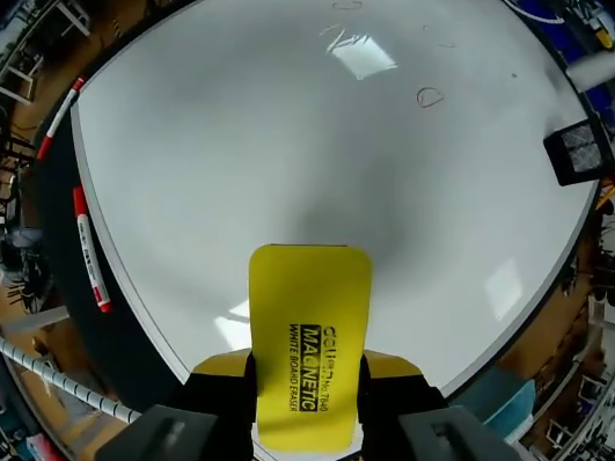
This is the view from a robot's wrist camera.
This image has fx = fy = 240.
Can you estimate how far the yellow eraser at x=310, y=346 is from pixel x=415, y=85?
0.247 m
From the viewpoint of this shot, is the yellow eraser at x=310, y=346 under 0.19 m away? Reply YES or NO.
YES
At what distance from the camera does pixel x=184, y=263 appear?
0.184 m
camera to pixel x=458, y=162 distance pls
0.194 m
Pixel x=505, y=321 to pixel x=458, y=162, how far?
0.178 m
